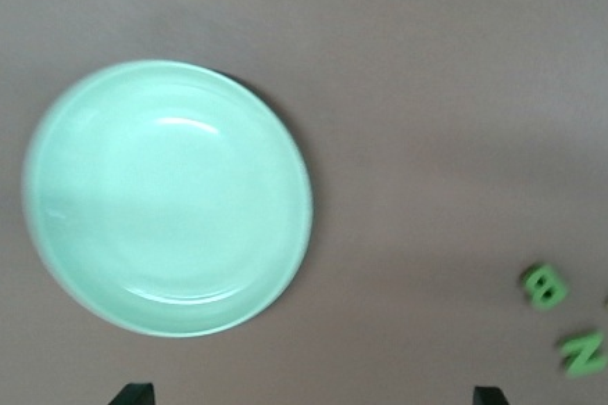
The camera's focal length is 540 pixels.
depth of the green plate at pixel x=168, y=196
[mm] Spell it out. Three hundred ninety-seven millimetres.
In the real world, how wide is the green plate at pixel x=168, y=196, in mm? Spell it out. Two hundred millimetres.
